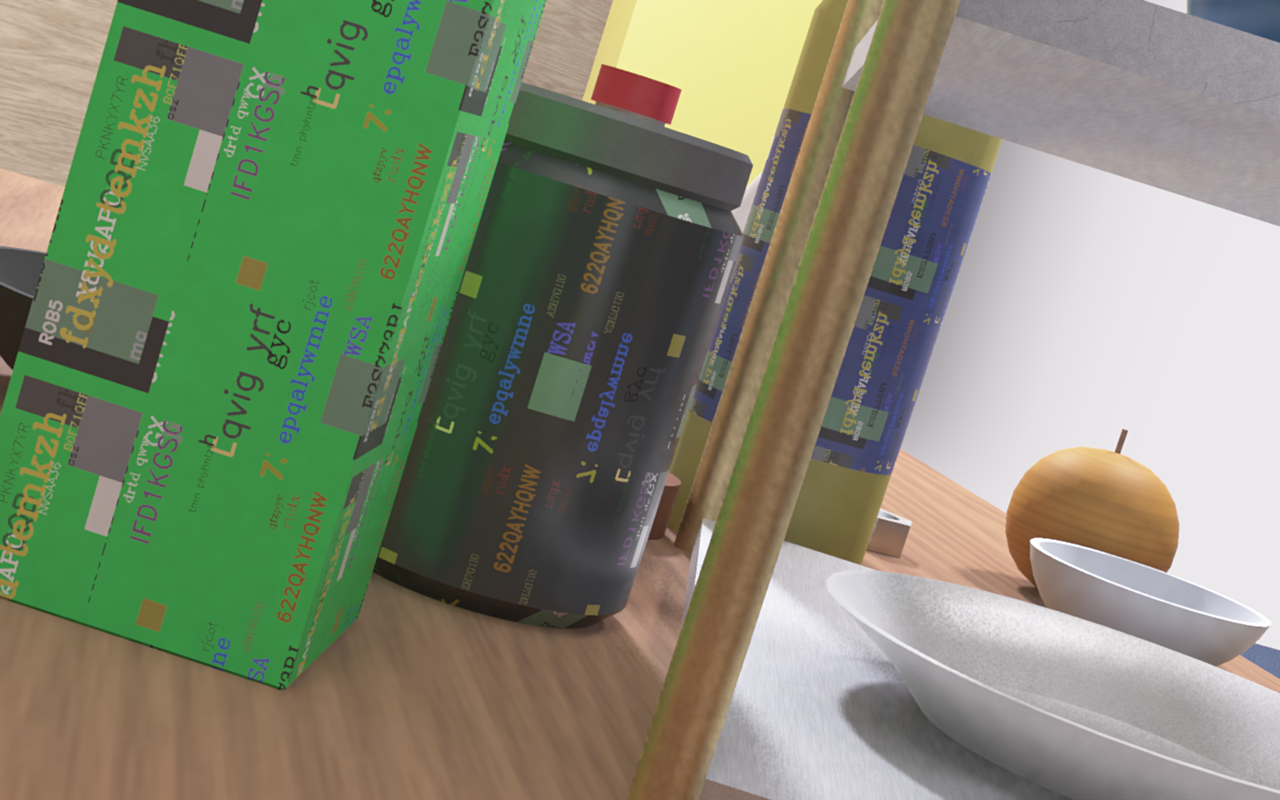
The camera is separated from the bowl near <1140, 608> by 73 cm.
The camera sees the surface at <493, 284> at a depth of 51 cm.
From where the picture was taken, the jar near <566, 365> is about 51 cm away.
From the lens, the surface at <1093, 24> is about 38 cm away.
